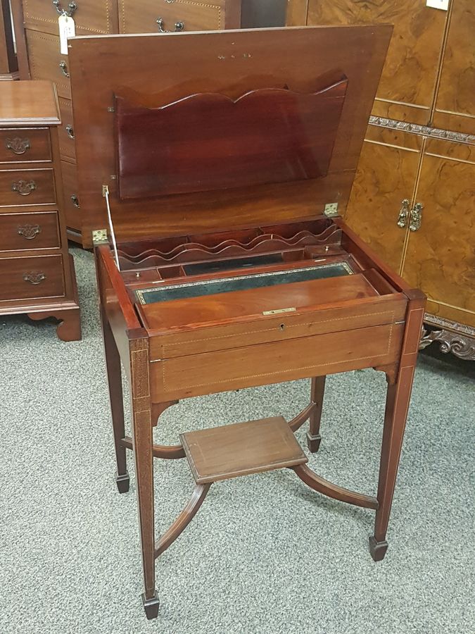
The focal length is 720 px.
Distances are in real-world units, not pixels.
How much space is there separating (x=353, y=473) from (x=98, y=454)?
870mm

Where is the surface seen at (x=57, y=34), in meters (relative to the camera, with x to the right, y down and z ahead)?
(-0.80, -1.25, 3.20)

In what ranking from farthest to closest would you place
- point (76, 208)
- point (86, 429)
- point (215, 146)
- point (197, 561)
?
point (76, 208)
point (86, 429)
point (197, 561)
point (215, 146)

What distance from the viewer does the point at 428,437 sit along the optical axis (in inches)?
103

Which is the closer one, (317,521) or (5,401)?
(317,521)

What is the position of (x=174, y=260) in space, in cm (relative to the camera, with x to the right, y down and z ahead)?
(-17, -15, 192)

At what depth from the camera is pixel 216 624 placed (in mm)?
1913

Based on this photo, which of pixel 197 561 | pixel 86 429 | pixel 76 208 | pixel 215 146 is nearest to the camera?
pixel 215 146

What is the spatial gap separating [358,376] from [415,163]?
865mm

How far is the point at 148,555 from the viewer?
1852mm

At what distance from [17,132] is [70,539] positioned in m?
1.48

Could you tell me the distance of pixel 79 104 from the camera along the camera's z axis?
1586 millimetres

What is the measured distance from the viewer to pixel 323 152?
191cm

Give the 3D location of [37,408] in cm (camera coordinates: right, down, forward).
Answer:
(-74, 34, 267)

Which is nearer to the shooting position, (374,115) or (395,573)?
(395,573)

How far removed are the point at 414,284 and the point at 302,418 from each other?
0.81 metres

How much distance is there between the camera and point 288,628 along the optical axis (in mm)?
1906

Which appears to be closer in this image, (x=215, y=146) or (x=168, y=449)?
(x=215, y=146)

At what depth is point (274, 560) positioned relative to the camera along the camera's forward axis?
6.90 ft

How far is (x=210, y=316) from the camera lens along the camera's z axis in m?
1.67

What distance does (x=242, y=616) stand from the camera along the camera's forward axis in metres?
1.94

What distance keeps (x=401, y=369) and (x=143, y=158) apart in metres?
0.81

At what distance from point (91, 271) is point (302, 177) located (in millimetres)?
1882
